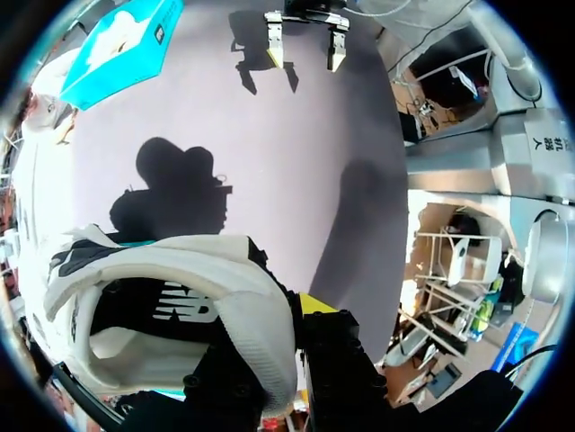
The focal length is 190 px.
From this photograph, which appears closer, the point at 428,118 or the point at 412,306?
the point at 428,118

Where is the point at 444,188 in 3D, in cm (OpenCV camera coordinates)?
(65.6, -13.1, 57.8)

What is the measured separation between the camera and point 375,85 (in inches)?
15.56

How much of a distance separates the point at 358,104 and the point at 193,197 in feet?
1.47

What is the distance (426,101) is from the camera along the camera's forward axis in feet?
4.24

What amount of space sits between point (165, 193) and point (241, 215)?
0.17 metres

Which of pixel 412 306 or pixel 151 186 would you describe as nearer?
pixel 151 186

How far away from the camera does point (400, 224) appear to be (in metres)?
0.46

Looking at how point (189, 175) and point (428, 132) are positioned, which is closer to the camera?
point (189, 175)

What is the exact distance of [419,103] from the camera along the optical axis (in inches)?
50.62

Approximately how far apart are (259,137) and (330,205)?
211 millimetres

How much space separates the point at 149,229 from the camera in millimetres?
336

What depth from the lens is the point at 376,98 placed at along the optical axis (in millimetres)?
401

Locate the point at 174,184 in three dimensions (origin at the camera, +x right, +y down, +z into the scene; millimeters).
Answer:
(-229, -72, 339)

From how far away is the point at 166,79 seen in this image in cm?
29.4

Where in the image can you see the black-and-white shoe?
(234,279)

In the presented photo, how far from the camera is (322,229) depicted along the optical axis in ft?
1.36

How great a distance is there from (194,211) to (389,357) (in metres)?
1.67
